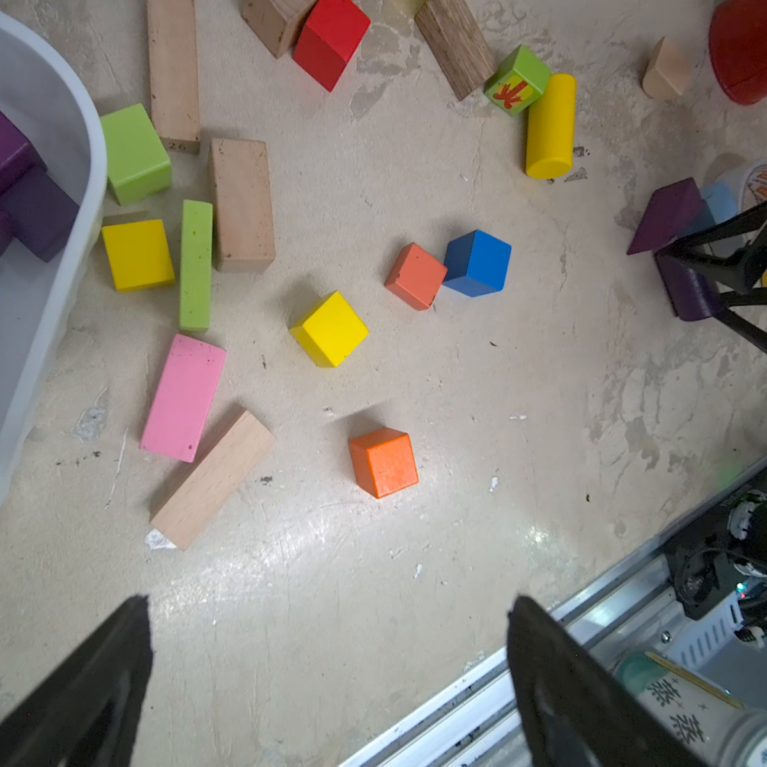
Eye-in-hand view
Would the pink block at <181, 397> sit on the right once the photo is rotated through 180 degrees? Yes
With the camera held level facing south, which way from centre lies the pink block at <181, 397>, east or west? East
